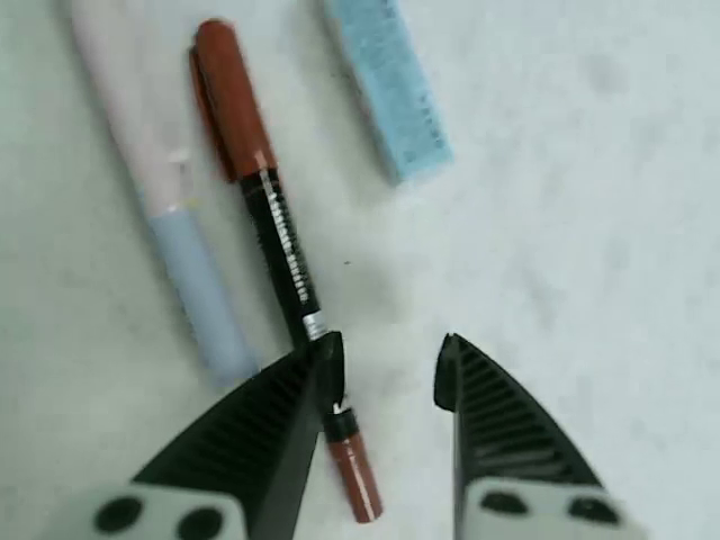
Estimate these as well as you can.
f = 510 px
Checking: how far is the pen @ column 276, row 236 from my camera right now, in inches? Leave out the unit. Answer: 5.6
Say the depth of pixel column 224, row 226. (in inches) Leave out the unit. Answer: 5.9
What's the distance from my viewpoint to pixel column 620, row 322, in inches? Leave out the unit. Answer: 6.4
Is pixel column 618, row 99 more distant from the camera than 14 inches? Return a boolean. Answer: false
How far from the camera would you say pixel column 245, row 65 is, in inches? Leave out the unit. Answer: 5.6
